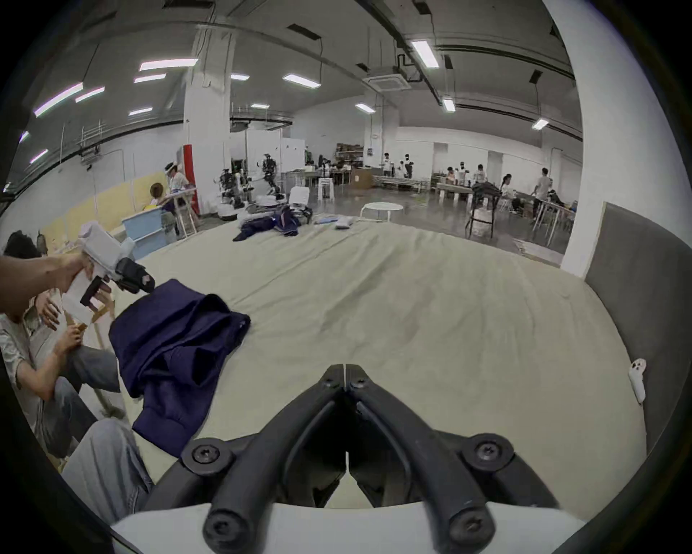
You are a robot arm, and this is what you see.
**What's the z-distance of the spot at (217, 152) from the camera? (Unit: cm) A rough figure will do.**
Around 330 cm.

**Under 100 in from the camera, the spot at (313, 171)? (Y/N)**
N.

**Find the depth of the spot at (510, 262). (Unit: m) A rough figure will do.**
Around 0.63 m.

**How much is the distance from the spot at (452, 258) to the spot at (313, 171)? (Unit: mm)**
Around 5160 mm.

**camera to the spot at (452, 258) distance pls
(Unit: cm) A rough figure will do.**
Around 64 cm.

